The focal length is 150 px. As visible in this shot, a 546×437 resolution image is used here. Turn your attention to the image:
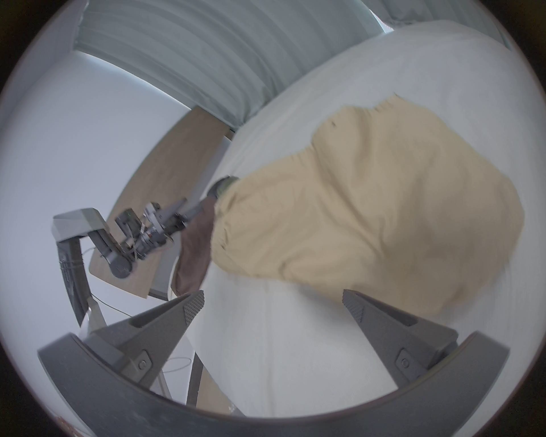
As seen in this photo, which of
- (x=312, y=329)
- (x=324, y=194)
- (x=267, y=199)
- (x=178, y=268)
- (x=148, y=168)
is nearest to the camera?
(x=312, y=329)

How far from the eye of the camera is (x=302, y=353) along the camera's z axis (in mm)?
133

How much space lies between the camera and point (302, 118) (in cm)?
39.5

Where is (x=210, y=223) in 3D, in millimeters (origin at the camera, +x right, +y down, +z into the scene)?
(-207, 14, 471)

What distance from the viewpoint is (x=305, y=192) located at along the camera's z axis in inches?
9.22

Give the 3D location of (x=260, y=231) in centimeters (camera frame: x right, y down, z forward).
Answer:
(-2.0, 2.2, 25.7)

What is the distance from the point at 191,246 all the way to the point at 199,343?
30.2 cm

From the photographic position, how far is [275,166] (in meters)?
0.277

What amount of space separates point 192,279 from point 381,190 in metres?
0.512

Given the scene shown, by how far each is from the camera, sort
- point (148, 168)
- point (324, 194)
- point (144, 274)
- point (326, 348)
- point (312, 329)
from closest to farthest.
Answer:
1. point (326, 348)
2. point (312, 329)
3. point (324, 194)
4. point (144, 274)
5. point (148, 168)

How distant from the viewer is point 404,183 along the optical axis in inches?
5.15

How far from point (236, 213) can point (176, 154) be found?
37.49 inches

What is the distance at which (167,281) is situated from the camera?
2.508 feet

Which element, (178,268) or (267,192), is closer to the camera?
(267,192)

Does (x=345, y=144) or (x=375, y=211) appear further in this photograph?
(x=345, y=144)

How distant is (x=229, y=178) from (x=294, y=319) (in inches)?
20.22

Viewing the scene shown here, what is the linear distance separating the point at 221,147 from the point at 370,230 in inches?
52.46

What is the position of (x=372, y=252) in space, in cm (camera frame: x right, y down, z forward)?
(10.6, 3.5, 13.5)

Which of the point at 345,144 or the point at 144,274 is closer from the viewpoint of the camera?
the point at 345,144

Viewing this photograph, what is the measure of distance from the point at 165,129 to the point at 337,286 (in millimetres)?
1443

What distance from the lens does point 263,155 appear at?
0.473 m

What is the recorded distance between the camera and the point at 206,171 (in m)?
1.057

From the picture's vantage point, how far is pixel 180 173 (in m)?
0.907
